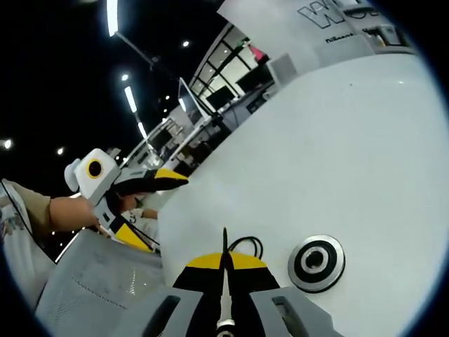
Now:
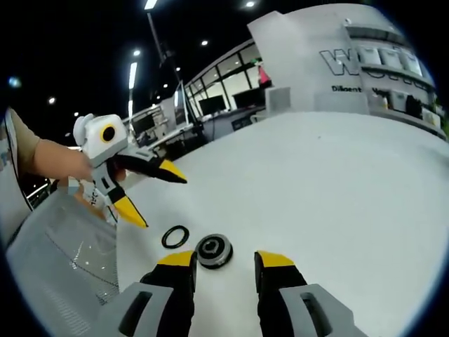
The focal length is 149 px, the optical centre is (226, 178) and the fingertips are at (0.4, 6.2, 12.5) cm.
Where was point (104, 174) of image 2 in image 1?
[104, 209]
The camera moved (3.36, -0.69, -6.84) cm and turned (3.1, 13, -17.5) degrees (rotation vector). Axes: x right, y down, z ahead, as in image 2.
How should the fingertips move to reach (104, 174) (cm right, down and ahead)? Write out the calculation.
In image 1: (104, 209)
Lens distortion: too large to triangulate
Depth by eye ≈ 16.5 cm
Right of the camera ≈ -18.0 cm
Down from the camera ≈ -0.7 cm
From the fingertips = (right, down, depth) − fingertips = (-18.0, -0.7, 16.5) − (0.4, 6.2, 12.5) = (-18.4, -6.9, 4.0) cm
Between the fingers? no
